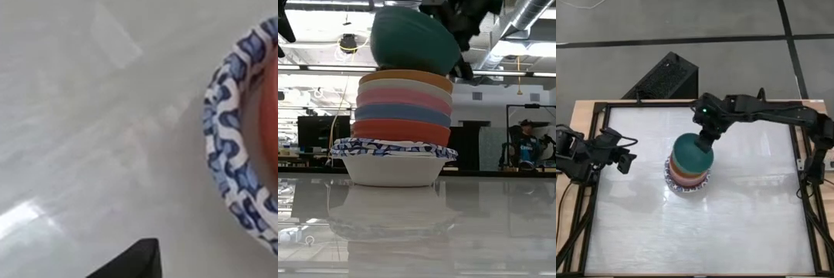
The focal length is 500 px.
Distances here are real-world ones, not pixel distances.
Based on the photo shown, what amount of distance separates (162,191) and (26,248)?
0.246ft

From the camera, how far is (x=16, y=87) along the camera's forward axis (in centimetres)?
27.6

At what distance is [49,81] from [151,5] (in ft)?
0.275

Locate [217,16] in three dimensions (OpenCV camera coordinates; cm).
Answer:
(5.2, -7.9, 32.2)

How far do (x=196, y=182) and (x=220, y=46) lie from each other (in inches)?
3.66

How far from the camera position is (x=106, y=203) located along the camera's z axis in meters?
0.260

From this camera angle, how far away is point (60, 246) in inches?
9.74

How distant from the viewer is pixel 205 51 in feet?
1.014

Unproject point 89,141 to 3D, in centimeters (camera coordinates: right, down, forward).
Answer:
(-2.6, 0.2, 27.2)

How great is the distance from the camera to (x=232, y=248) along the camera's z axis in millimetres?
263

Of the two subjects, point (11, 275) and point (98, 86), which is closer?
point (11, 275)

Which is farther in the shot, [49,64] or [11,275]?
[49,64]

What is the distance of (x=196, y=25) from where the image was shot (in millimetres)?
316

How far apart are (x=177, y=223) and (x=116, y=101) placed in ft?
0.252

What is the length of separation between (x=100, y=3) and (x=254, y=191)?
155mm

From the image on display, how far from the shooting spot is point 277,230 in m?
0.218

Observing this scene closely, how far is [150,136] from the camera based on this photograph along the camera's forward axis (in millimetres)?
279

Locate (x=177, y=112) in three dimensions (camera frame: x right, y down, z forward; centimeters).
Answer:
(2.3, -1.5, 28.8)

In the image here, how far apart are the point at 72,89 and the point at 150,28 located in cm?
6.4

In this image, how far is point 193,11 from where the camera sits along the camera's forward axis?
0.320 m
